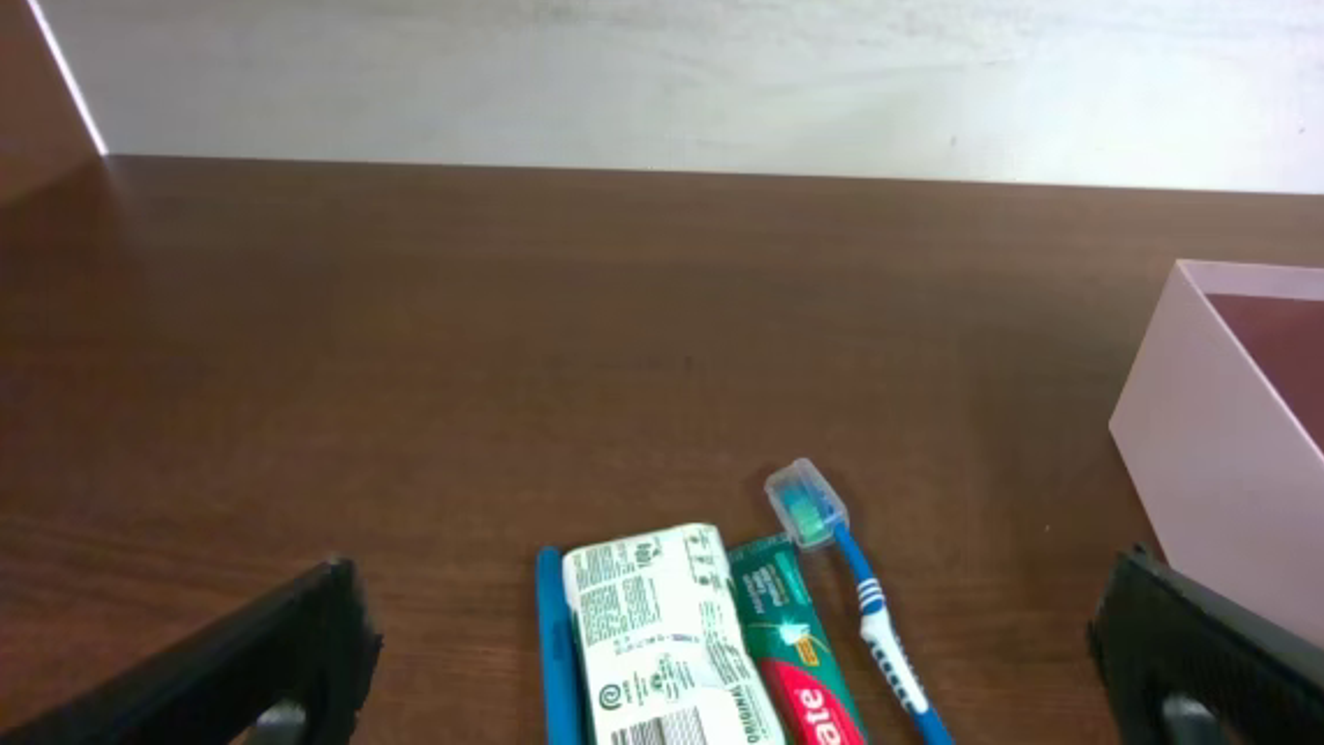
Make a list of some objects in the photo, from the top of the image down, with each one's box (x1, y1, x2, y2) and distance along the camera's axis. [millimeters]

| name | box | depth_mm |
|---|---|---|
| blue toothbrush | [766, 458, 954, 745] | 299 |
| white labeled packet | [562, 525, 787, 745] | 234 |
| green red toothpaste tube | [729, 534, 868, 745] | 252 |
| blue plastic stick | [535, 548, 586, 745] | 239 |

